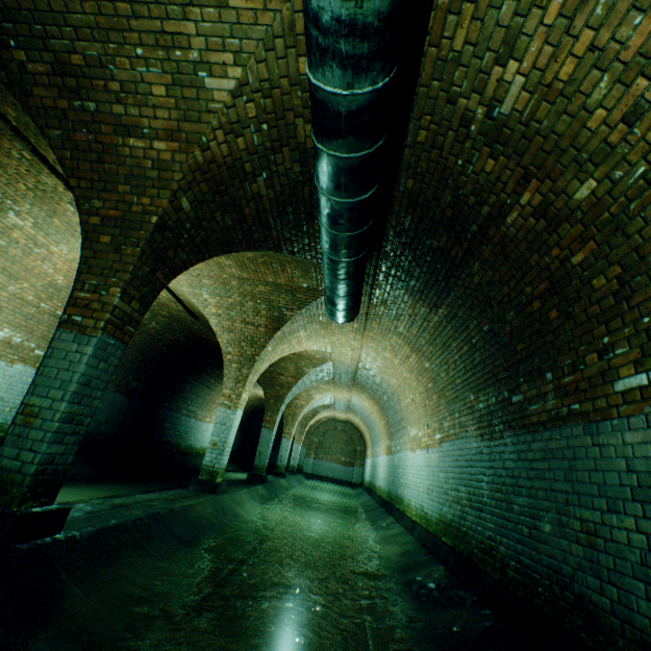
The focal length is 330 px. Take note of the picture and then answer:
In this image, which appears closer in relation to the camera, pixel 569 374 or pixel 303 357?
pixel 569 374

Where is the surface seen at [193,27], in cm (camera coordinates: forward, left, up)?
(284, 112, 253)

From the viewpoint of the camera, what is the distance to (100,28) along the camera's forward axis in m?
2.96

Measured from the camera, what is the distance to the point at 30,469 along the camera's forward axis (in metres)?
2.88

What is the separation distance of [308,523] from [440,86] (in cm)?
956

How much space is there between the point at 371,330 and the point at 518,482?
5085 millimetres

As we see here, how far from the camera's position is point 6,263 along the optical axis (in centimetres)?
659

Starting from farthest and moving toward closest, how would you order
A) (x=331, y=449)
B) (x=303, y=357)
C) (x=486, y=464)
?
(x=331, y=449) → (x=303, y=357) → (x=486, y=464)

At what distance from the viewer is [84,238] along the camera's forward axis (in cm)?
364

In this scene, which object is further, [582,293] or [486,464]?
[486,464]

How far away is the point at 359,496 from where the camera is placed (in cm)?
1746

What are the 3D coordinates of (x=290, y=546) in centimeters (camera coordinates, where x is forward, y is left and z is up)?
(627, 67, -417)

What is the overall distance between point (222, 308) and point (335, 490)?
728 inches

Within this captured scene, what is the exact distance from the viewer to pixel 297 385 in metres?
13.0

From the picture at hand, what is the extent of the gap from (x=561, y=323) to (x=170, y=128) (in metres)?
4.27

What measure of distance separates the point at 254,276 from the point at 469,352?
4.39 meters

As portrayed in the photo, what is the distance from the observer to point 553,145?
270 cm

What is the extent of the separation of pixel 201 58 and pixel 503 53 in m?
2.51

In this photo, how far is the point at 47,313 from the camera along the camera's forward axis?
7883 mm

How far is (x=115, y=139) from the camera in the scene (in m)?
3.45

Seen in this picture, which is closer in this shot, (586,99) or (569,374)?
(586,99)

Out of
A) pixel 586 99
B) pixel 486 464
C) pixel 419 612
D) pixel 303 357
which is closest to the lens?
pixel 586 99

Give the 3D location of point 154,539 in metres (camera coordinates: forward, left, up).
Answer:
(4.10, 2.12, -2.65)
